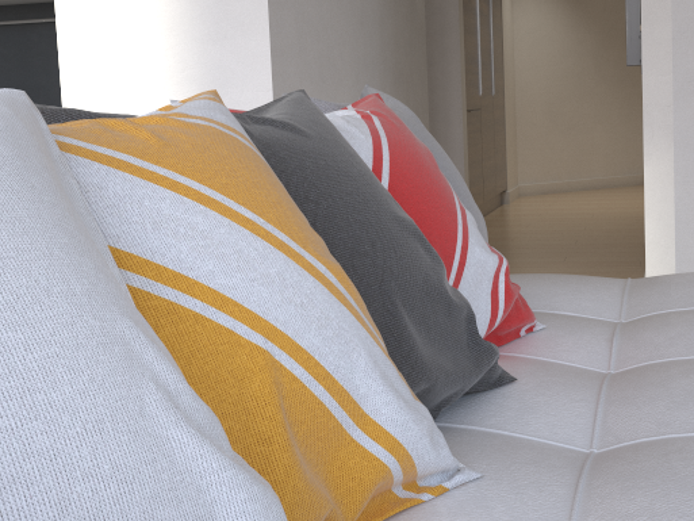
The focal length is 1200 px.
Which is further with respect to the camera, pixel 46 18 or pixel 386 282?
pixel 46 18

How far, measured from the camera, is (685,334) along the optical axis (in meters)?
1.88

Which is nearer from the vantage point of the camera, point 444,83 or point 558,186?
point 444,83

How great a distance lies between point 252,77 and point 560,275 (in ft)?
5.50

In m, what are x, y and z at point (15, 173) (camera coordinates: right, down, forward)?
(-0.21, -0.06, 0.78)

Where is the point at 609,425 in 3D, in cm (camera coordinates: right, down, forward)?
(32, 20, 146)

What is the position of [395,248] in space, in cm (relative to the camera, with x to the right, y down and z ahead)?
(6, -1, 141)

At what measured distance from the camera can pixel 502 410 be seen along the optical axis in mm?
1497

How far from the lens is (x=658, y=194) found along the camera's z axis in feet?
14.0

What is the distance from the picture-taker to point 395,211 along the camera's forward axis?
4.81ft

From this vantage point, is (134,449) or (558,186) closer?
(134,449)

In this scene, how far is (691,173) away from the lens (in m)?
4.22

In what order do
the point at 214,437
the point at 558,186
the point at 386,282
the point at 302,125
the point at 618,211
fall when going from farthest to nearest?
the point at 558,186 > the point at 618,211 > the point at 302,125 > the point at 386,282 > the point at 214,437

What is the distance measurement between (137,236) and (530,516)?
46cm

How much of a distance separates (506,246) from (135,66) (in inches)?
122

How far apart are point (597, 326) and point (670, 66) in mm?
2358

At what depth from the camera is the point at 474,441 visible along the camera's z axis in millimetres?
1358

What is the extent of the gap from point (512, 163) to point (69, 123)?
8.63m

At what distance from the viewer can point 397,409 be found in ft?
3.60

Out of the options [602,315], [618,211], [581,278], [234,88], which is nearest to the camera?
[602,315]

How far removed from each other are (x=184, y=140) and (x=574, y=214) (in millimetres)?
7343

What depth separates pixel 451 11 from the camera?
7273 millimetres

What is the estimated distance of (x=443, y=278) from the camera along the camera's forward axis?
1476 mm
